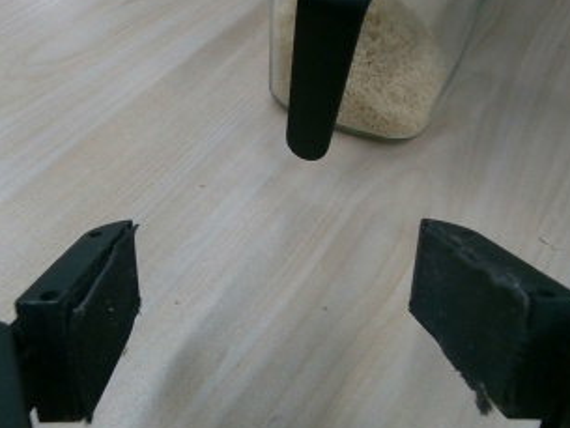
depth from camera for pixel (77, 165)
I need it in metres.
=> 0.165 metres.
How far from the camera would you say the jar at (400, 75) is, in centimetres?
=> 15.0 centimetres.
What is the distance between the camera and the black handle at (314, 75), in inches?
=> 4.8 inches.
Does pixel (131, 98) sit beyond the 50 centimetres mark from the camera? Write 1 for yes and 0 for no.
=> 0
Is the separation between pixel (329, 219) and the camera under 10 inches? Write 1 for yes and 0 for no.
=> 1
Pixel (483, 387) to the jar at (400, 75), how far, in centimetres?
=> 10.9 centimetres.
